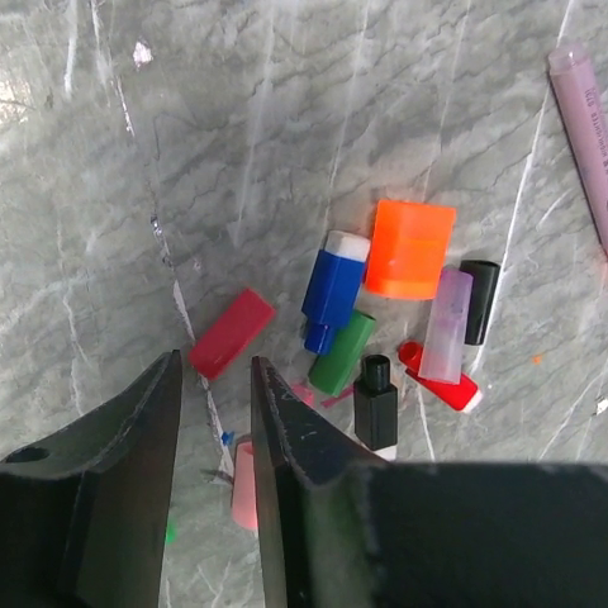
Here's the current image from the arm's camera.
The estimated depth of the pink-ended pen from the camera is 16.7 centimetres.
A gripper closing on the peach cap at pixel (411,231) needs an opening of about 2.5 centimetres.
